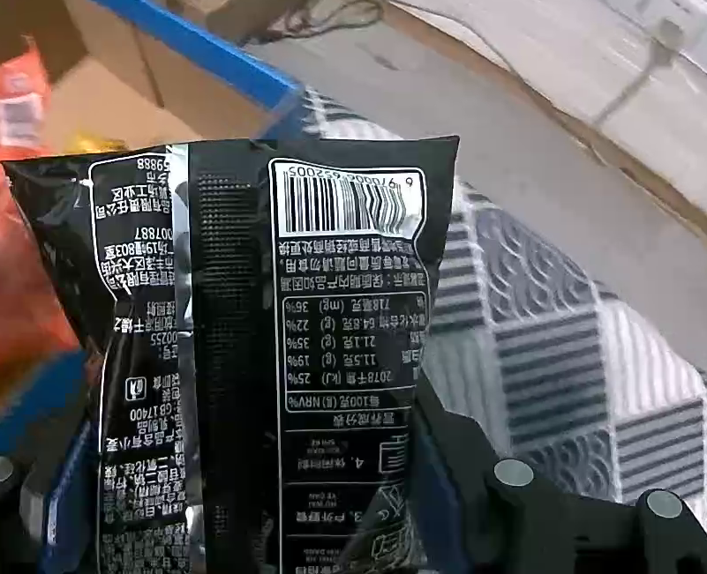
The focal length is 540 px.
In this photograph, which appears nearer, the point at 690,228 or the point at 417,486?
the point at 417,486

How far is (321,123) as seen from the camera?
33.9 cm

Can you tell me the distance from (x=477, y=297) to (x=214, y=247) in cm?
24.8

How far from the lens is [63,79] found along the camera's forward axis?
0.349 meters

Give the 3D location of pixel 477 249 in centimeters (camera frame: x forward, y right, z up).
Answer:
(32.2, 7.5, 2.1)

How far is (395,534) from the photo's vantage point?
0.098m

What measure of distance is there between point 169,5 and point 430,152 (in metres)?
0.800

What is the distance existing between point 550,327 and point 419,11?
67.7 cm

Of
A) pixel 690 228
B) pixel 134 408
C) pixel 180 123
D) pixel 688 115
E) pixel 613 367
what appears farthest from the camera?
pixel 690 228

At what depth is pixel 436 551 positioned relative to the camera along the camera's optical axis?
0.081 metres

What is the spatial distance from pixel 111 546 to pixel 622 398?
0.315 meters

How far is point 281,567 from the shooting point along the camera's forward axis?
9.3cm

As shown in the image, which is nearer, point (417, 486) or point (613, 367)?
point (417, 486)

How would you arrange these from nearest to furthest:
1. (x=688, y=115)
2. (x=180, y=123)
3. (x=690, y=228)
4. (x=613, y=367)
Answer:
(x=613, y=367) < (x=180, y=123) < (x=688, y=115) < (x=690, y=228)

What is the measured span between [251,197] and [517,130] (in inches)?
31.66

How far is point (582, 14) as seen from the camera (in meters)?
0.633

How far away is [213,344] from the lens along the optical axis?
0.296 ft

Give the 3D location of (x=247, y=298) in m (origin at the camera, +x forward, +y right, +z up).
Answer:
(0.092, -0.018, -0.002)

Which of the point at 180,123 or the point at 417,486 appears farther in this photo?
the point at 180,123

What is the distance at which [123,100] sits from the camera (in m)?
0.347

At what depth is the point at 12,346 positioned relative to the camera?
0.174 m

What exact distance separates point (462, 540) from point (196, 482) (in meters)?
0.047

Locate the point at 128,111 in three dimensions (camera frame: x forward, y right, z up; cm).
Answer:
(34.4, -15.6, 12.3)
